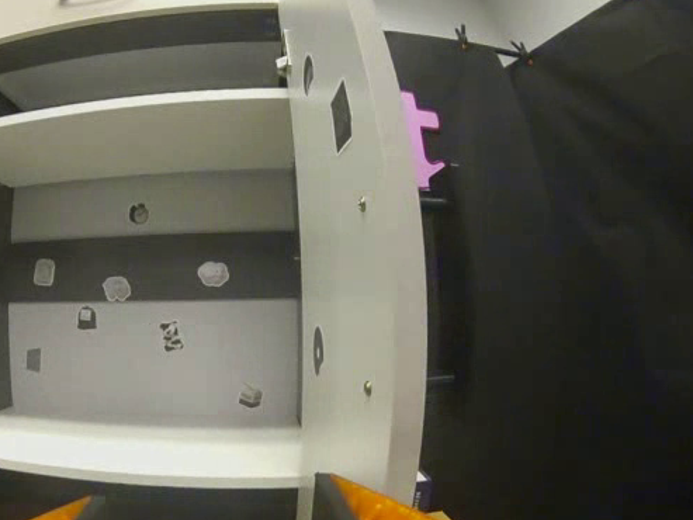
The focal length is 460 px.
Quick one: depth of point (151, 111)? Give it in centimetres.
about 46.3 cm
